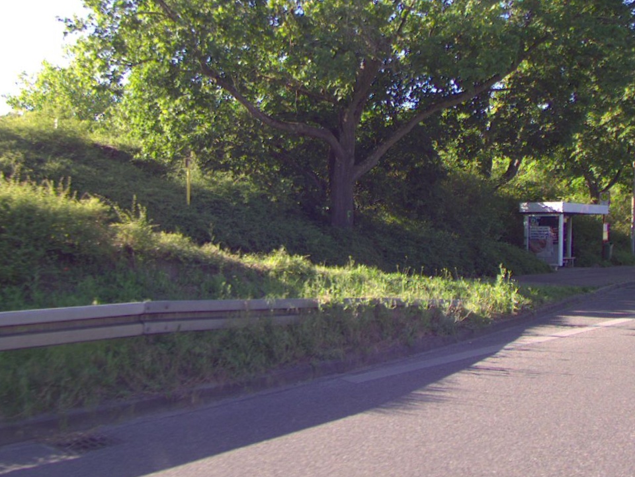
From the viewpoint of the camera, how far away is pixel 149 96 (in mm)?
17633

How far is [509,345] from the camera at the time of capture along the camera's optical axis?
9.39 meters

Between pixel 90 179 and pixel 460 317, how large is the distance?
7.43 m

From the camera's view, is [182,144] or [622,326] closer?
[622,326]

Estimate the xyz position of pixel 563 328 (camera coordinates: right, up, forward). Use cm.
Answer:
(393, -140, 1113)

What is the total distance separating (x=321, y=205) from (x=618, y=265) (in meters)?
15.2

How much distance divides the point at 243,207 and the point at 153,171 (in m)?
2.91

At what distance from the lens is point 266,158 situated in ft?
52.2

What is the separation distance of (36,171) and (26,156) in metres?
0.53

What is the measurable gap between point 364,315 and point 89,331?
4025 millimetres

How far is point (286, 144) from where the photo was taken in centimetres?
1931

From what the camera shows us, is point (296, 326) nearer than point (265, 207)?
Yes

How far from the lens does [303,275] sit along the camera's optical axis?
1011 centimetres

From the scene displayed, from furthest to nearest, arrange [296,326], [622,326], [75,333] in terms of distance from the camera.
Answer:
[622,326] > [296,326] > [75,333]

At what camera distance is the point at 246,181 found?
14.8m

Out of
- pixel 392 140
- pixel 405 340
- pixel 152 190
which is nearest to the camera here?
pixel 405 340

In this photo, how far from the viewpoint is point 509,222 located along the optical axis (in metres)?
25.2

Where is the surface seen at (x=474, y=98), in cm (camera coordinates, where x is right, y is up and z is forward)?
(489, 425, 2132)

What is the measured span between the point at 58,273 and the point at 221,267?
221 centimetres

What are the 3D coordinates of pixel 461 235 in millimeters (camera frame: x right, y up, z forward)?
(4330, 80, 20679)

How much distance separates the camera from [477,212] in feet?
72.2

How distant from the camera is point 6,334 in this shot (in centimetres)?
514

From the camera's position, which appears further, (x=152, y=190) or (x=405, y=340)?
(x=152, y=190)
